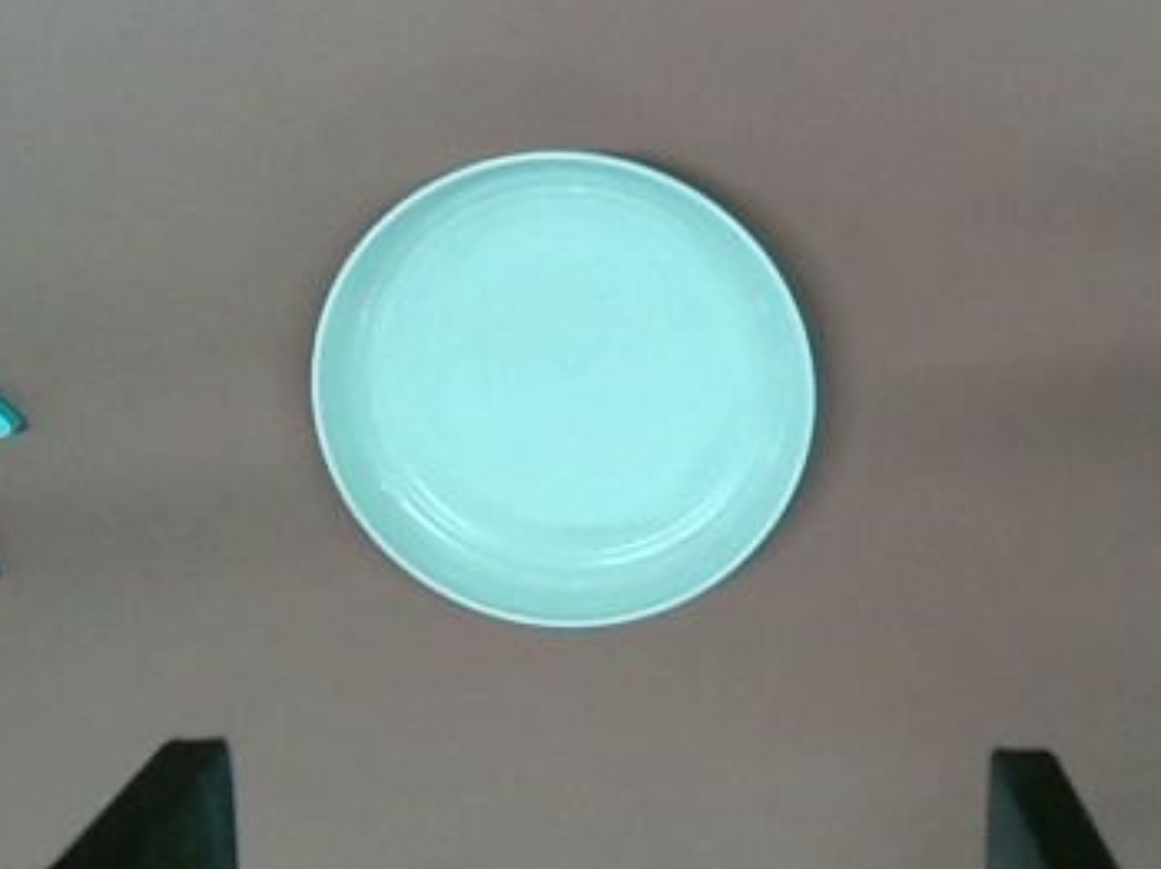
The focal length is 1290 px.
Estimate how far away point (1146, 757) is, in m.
0.57
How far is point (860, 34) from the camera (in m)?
0.49
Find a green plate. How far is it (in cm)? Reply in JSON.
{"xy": [565, 389], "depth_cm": 53.0}
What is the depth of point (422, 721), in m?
0.58
